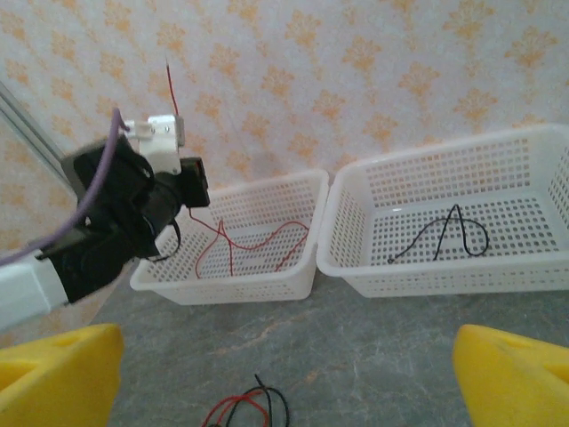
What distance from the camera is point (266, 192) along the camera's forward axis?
0.715 metres

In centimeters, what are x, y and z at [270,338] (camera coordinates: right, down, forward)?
(-2.7, 19.7, 53.6)

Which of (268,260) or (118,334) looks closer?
(118,334)

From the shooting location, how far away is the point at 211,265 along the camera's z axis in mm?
730

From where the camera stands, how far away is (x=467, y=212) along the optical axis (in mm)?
569

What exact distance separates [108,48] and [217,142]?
24.6 cm

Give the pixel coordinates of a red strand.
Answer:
(258, 246)

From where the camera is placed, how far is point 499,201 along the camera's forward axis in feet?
1.837

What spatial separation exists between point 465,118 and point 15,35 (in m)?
0.801

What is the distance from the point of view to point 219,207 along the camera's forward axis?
2.530 ft

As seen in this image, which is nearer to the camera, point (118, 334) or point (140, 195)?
point (118, 334)

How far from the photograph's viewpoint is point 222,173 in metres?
0.732

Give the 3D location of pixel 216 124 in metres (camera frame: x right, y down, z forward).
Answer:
(-0.135, -0.163, 0.657)

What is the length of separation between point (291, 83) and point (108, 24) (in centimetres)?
32.3

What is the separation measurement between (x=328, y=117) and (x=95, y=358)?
0.561 metres

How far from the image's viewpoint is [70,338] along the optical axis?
82 millimetres

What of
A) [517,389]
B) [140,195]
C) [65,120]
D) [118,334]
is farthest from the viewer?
[65,120]

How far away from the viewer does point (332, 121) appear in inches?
23.53
